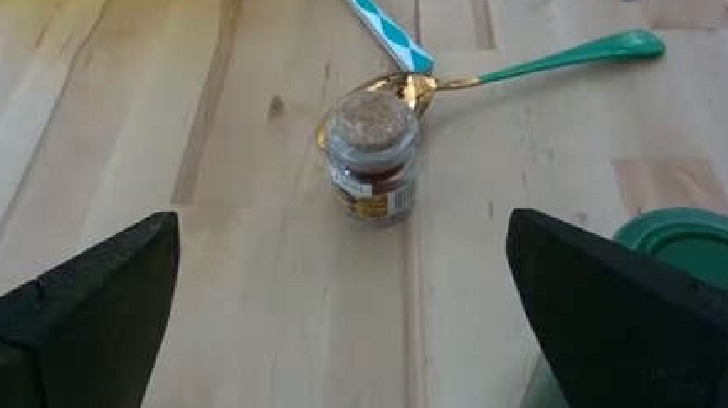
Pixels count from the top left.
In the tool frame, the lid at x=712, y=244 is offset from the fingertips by 0.085 metres to the right, 0.009 metres down and 0.011 metres forward.
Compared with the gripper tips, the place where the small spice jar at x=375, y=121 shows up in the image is higher.
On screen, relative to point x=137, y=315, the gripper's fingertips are higher.
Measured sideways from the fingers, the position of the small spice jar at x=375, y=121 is 0.022 metres to the right.
